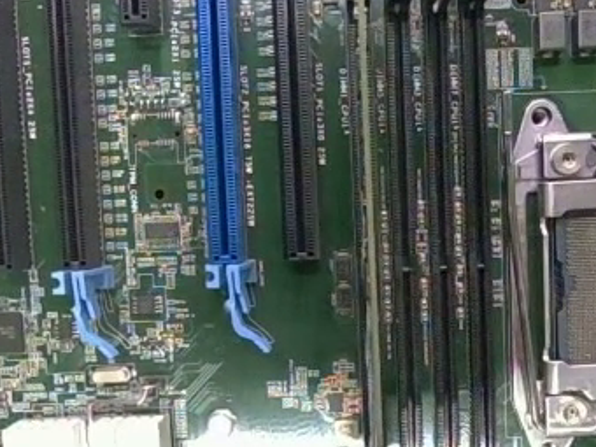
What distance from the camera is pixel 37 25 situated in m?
0.202

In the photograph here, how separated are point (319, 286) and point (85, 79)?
8.8 centimetres

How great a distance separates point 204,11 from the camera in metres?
0.191

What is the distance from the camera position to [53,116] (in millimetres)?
200

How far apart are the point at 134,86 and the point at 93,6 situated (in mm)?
25

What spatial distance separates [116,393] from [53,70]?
0.301ft

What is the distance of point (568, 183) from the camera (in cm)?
18.1

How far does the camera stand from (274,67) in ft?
0.639

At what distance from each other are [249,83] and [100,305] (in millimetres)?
76

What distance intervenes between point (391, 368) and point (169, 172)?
83 mm

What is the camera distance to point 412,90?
191mm

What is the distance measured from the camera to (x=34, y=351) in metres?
0.202

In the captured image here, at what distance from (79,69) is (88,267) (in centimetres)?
5.5

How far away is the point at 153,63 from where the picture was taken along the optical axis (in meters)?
0.199

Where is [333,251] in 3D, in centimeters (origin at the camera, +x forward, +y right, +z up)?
(19.4, 1.0, -0.8)

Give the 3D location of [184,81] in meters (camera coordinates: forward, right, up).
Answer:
(0.198, -0.031, 0.039)

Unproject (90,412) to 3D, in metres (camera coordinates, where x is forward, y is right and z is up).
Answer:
(0.198, -0.059, -0.054)

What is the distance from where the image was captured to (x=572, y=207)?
0.181 metres
